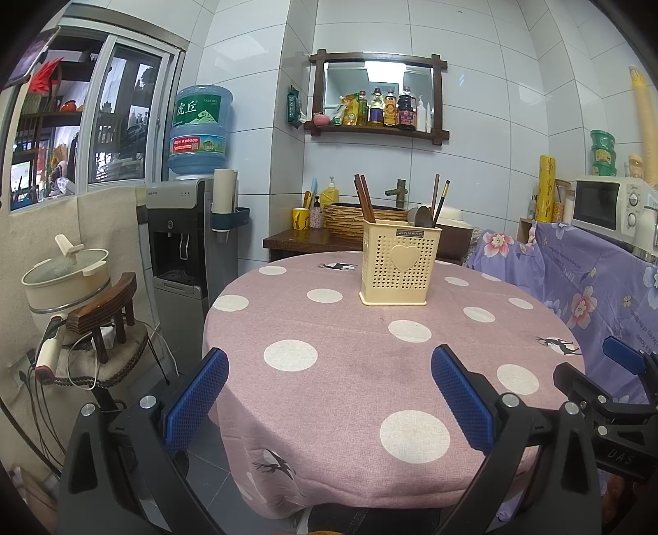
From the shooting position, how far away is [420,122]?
104.4 centimetres

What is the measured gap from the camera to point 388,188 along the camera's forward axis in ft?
4.183

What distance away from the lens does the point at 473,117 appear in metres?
1.021

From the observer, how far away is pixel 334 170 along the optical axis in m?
1.307

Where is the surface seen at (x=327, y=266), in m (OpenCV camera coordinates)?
(-0.006, -0.027, 0.700)

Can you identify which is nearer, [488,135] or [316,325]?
[316,325]

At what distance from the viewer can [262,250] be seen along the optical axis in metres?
1.101

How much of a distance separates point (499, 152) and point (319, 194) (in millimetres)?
1079

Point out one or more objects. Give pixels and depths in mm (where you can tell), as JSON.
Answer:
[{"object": "round pink polka-dot table", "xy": [350, 371], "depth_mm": 296}, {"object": "basket", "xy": [346, 214], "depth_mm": 951}, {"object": "cream perforated utensil holder", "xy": [398, 264], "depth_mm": 448}, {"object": "chair", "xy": [107, 321]}, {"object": "pot", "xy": [66, 280]}, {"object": "water dispenser", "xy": [185, 231]}]

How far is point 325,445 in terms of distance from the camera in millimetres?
190

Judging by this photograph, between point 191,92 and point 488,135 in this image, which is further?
point 488,135

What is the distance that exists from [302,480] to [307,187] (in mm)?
1380

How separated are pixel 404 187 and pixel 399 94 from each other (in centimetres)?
53.4

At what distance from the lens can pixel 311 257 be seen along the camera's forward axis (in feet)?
2.543

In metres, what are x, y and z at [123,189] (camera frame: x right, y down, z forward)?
(-0.836, -0.350, 0.724)

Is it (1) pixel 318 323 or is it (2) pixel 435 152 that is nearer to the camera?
(1) pixel 318 323

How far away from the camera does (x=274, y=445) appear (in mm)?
198

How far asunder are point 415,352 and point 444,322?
0.406ft
